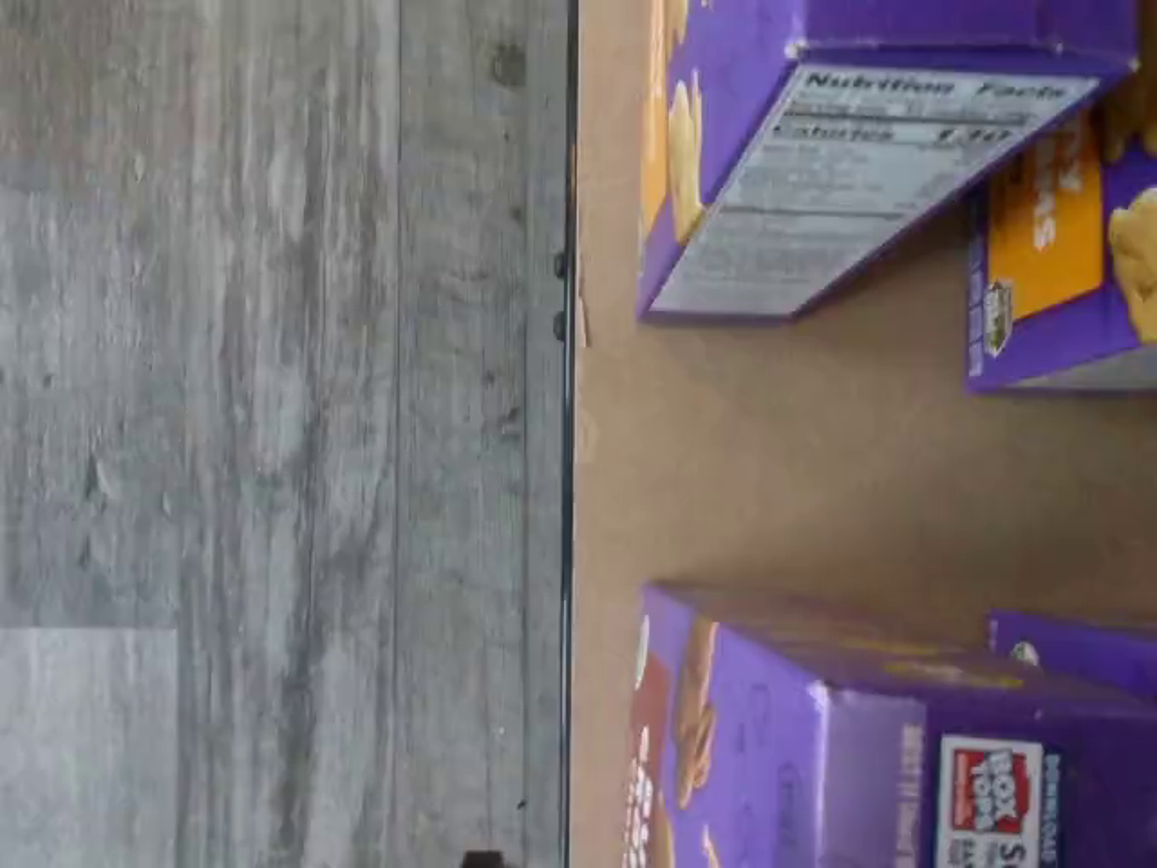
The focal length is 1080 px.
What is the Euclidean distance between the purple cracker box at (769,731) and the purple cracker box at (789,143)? Around 90mm.
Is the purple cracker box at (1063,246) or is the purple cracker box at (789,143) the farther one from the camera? The purple cracker box at (1063,246) is deeper.
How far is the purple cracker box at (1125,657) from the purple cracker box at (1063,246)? Somewhere around 102mm.
